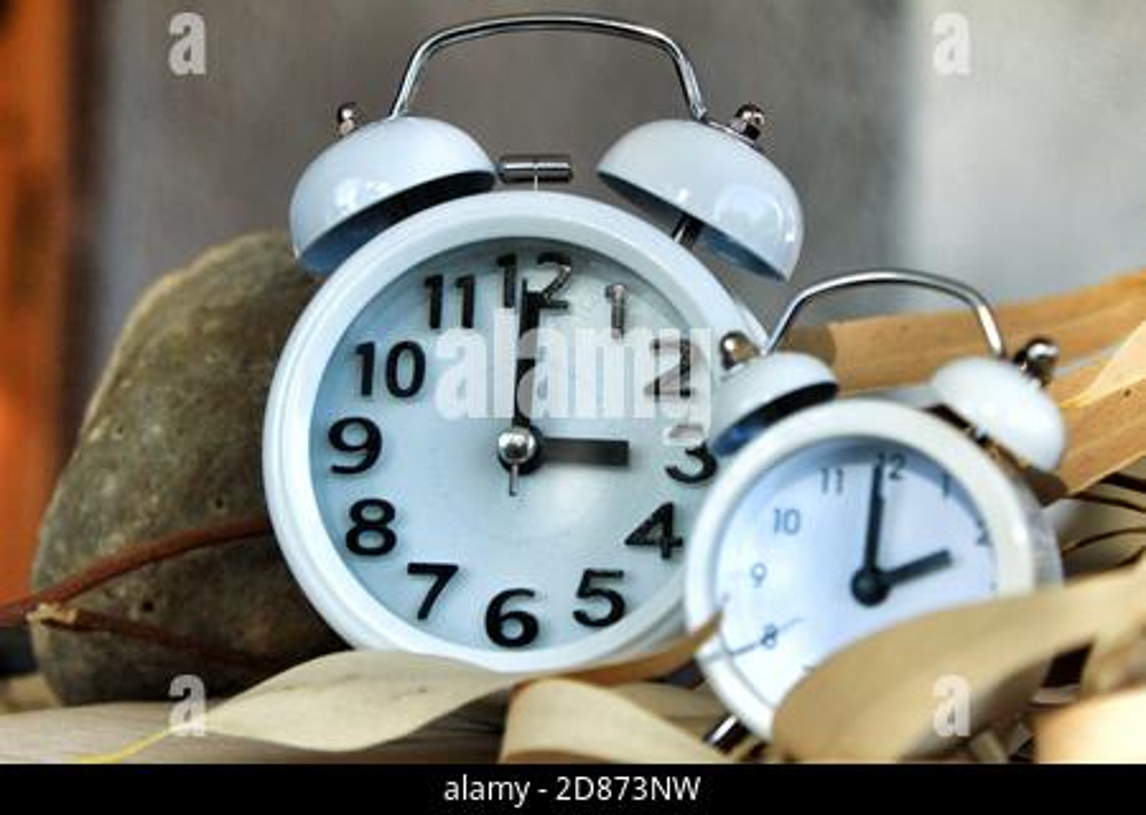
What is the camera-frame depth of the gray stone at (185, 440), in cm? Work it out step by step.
Opposite edges: (218, 245), (218, 696)
Real size across the view ≈ 11.5 cm
Size in pixels = 696 - 245 = 451 px
Focal length ≈ 2930 px
Depth = focal length · real size / size in pixels = 2930 · 11.5 / 451 = 74.7 cm
